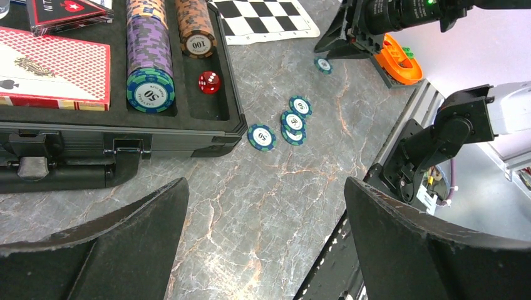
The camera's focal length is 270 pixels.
<question>What is the Euclidean distance between the black case seen at (71,149) and the red die seen at (209,78)? Round it. Answer in a sentence.</question>
<answer>The distance of the black case seen at (71,149) from the red die seen at (209,78) is about 14 centimetres.</answer>
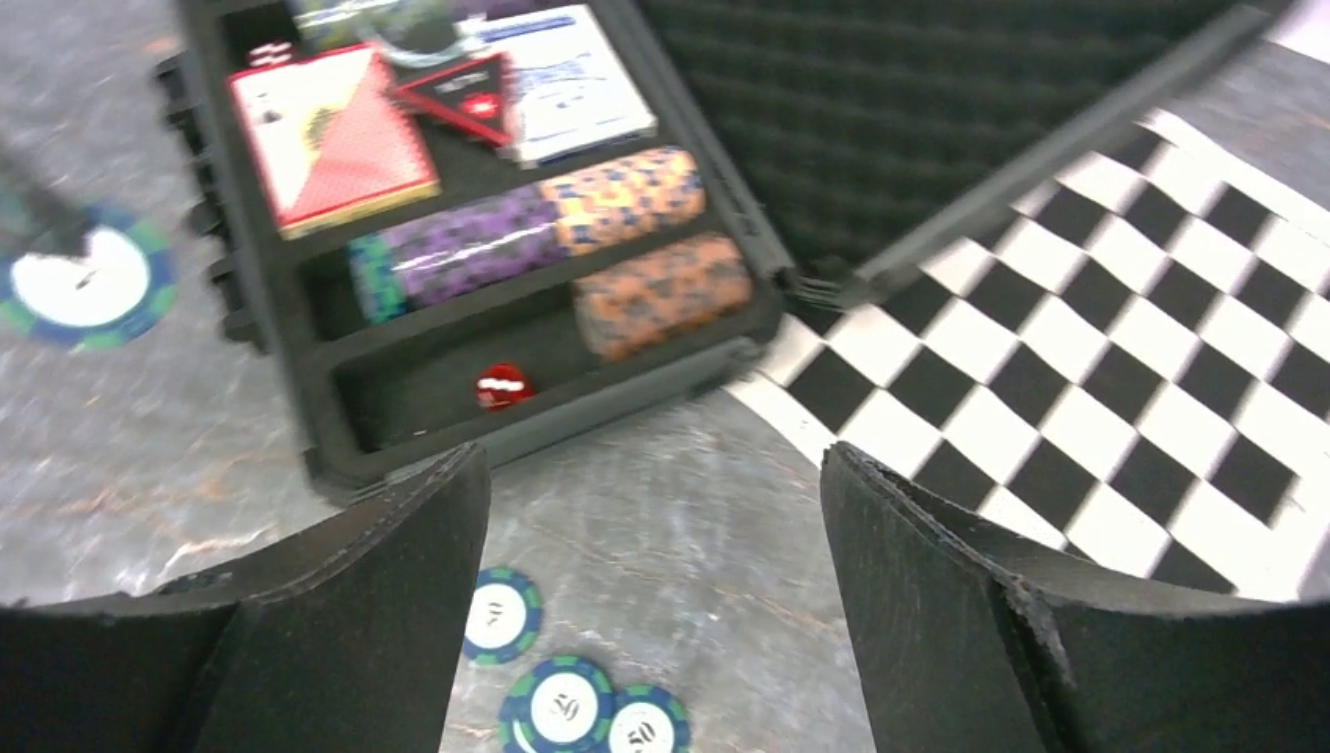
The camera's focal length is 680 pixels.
<question>What is the Euclidean distance between the red die seen at (505,388) and the case seen at (791,66)? Round it. Answer in a sentence.</question>
<answer>The distance of the red die seen at (505,388) from the case seen at (791,66) is about 21 centimetres.</answer>
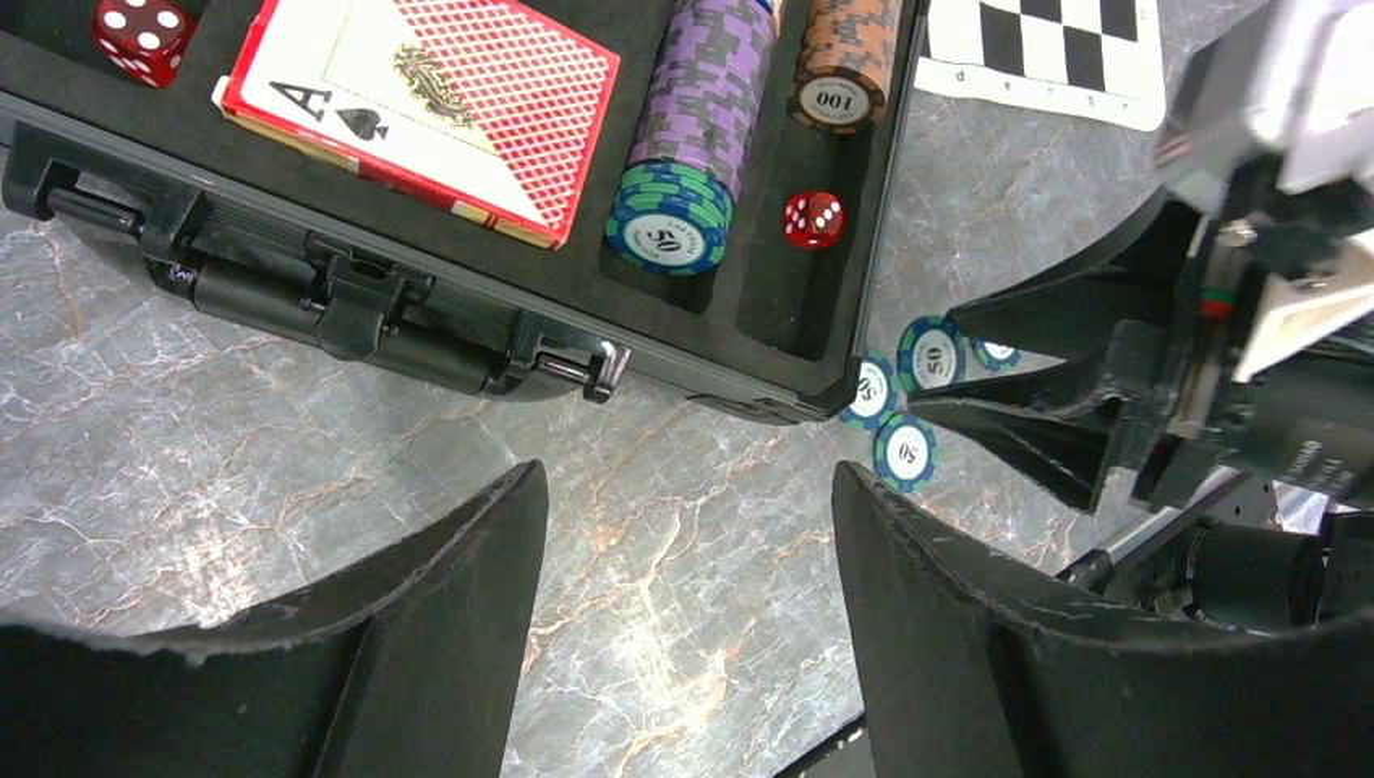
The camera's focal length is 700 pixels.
<question>What is the Euclidean distance between the red die seen at (814,218) and the teal chip seen at (903,446)? Round it. Answer in a sentence.</question>
<answer>The distance of the red die seen at (814,218) from the teal chip seen at (903,446) is about 14 centimetres.</answer>
